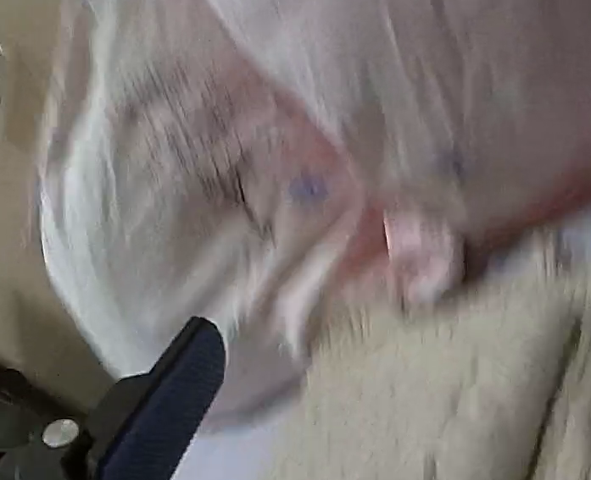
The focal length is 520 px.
distance from camera to the spot at (420, 247)	31 centimeters.
nearer of the spot at (204, 24) and the spot at (158, 334)	The spot at (204, 24).
the spot at (16, 102) depth value	58 centimeters.
the spot at (217, 301) vs the spot at (326, 36) nearer camera	The spot at (326, 36).
